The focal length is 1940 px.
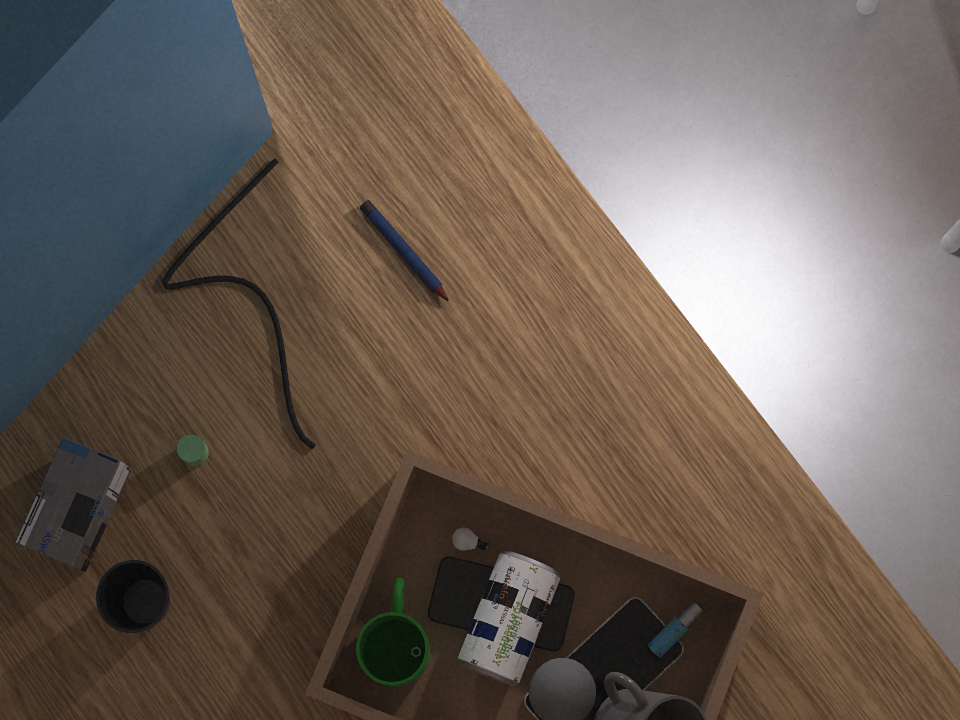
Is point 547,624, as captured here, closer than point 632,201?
Yes

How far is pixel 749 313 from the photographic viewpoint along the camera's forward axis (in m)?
2.786

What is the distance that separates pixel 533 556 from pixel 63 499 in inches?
18.77

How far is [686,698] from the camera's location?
6.122 feet

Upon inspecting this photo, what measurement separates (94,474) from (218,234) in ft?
0.967

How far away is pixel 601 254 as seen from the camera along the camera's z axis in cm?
204.8

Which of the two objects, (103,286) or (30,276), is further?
(103,286)

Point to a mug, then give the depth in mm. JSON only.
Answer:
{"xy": [393, 645], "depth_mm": 1962}

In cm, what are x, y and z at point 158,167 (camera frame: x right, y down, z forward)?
(-30.6, -18.3, 184.6)

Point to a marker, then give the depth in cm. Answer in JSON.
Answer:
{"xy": [403, 249], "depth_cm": 203.4}

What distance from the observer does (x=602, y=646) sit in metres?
1.958

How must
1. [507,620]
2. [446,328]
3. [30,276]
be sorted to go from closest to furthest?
[30,276], [507,620], [446,328]

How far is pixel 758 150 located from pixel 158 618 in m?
1.309

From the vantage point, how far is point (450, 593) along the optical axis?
1968mm

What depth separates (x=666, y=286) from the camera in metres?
2.793

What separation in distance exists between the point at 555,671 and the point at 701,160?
3.729ft

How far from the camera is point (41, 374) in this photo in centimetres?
198.3

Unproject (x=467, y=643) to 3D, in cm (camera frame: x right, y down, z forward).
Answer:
(-1.2, 28.1, 191.8)

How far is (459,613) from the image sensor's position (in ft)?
6.444
